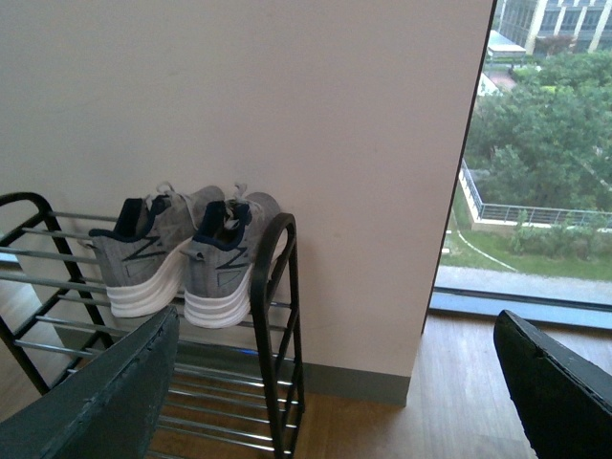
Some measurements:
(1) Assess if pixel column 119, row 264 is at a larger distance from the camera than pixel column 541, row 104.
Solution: no
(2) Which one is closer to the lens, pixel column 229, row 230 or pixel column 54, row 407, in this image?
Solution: pixel column 54, row 407
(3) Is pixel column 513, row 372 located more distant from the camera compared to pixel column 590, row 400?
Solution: yes
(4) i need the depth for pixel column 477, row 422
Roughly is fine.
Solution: roughly 888 millimeters
